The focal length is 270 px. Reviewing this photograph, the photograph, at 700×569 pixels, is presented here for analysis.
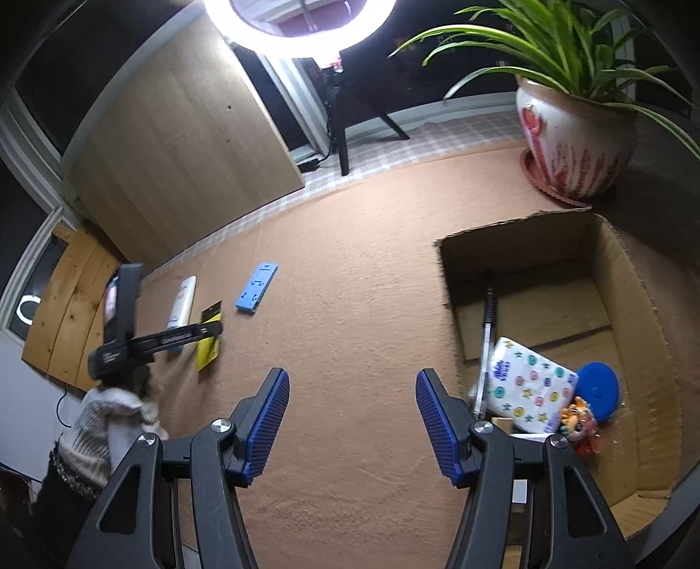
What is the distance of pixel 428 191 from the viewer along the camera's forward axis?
1.101 ft

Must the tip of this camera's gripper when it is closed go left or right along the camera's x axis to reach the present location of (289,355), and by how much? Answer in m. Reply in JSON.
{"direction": "left", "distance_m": 0.068}

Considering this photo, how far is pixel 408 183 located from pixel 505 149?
183 mm

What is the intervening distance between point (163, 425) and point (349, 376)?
0.316 metres

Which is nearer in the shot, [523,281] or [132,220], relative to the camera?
[523,281]

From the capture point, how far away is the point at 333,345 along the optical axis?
0.274 metres

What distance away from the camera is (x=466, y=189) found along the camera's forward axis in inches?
12.30

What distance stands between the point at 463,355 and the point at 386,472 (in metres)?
0.119

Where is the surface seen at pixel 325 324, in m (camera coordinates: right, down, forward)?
(-0.027, 0.024, 0.290)

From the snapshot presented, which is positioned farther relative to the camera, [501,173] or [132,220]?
[132,220]

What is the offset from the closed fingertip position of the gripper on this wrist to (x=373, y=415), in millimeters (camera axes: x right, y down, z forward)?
(19, 62, 93)

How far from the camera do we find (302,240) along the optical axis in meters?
0.380

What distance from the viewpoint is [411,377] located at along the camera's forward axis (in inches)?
8.95

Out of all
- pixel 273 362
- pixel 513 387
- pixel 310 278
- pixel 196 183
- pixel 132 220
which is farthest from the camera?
pixel 132 220

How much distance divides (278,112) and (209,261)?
340 millimetres

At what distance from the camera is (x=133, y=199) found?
43.8cm

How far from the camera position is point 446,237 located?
0.206m

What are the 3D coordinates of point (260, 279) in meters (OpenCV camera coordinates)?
(-0.125, -0.033, 0.363)

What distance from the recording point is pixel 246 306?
0.343m

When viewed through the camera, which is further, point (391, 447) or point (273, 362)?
point (273, 362)

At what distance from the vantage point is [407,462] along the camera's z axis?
0.190 meters

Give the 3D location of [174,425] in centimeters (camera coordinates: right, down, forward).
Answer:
(-25.7, 17.8, 30.1)

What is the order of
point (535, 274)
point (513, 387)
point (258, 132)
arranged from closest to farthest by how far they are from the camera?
point (513, 387)
point (535, 274)
point (258, 132)

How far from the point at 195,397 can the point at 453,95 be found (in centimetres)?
73.6

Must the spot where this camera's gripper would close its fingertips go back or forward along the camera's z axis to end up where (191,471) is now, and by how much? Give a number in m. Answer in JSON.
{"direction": "back", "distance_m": 0.077}

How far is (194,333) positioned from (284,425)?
0.447 ft

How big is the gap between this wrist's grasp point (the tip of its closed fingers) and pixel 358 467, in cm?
12.8
